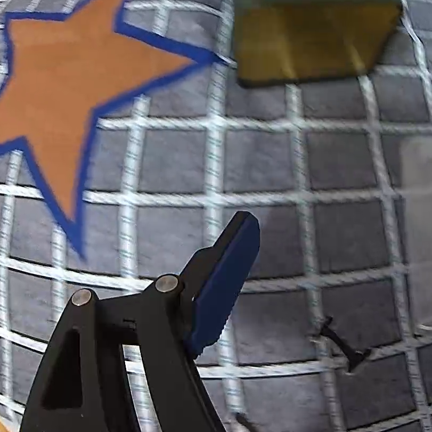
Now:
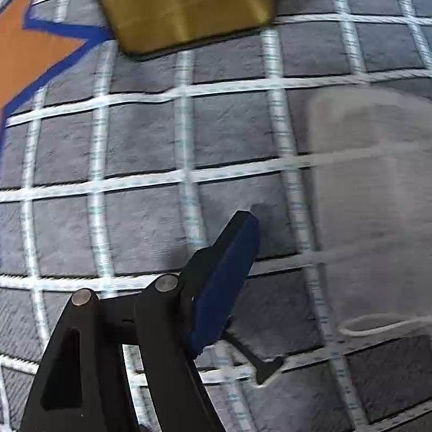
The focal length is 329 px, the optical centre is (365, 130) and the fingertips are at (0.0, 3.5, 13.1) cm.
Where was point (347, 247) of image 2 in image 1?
[425, 262]
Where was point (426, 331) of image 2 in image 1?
out of view
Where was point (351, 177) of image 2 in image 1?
[431, 207]
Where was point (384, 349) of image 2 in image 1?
out of view
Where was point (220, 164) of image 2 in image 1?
[331, 189]
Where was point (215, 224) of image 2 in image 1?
[325, 238]
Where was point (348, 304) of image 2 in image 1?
[423, 307]
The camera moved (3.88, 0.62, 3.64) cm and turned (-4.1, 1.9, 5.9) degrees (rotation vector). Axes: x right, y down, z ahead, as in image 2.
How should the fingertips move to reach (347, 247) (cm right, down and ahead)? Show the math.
Match in image 1: (425, 262)
Lens distortion: too large to triangulate
Depth ≈ 12.4 cm
Right of the camera ≈ -0.7 cm
Down from the camera ≈ 4.6 cm
From the fingertips = (right, down, depth) - fingertips = (-0.7, 4.6, 12.4) - (0.0, 3.5, 13.1) = (-0.7, 1.1, -0.7) cm
Between the fingers? yes
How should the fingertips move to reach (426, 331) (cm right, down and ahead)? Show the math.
Match in image 1: out of view, so can't triangulate
Depth ≈ 11.9 cm
Right of the camera ≈ 2.6 cm
Down from the camera ≈ 8.5 cm
From the fingertips = (right, down, depth) - fingertips = (2.6, 8.5, 11.9) - (0.0, 3.5, 13.1) = (2.6, 5.0, -1.2) cm
Between the fingers? no
